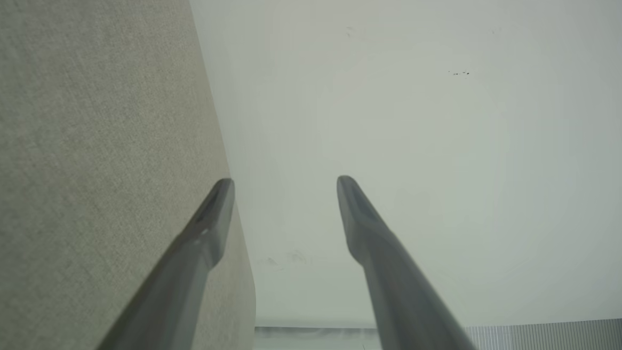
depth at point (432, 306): 6.1 centimeters
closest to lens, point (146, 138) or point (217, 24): Point (146, 138)
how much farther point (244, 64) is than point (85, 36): 41.0 centimeters
